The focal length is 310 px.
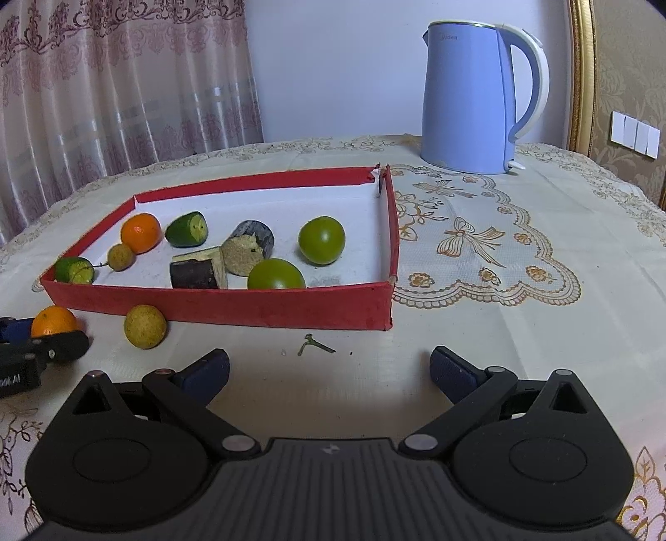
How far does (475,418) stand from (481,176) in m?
0.400

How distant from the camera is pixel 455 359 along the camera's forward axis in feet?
0.359

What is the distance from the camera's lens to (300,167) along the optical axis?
0.437 meters

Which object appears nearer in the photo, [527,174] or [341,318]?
[341,318]

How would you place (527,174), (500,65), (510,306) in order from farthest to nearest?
(527,174)
(500,65)
(510,306)

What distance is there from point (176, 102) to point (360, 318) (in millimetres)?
1151

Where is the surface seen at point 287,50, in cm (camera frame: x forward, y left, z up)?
(98.5, 17.0, 89.3)

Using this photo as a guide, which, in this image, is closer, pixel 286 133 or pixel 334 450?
pixel 334 450

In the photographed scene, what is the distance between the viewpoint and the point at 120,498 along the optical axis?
0.109ft

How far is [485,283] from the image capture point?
19.8 cm

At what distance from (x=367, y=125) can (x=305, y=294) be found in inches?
42.17

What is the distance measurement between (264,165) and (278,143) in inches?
6.33

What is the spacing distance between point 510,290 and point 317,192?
209mm

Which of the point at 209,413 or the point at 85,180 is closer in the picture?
the point at 209,413

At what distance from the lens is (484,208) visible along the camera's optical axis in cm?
29.1

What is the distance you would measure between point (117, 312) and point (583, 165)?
0.779 m

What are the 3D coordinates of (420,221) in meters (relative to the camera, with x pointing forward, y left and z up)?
(0.275, -0.083, 0.051)

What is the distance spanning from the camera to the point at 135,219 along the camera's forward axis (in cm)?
25.9

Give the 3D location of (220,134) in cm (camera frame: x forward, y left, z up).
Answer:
(115.7, 46.4, 60.2)

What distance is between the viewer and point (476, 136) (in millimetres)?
363

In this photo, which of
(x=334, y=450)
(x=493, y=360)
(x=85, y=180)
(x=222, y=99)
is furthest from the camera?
(x=222, y=99)

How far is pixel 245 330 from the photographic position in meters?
0.182

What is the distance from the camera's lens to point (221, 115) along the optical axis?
3.697ft
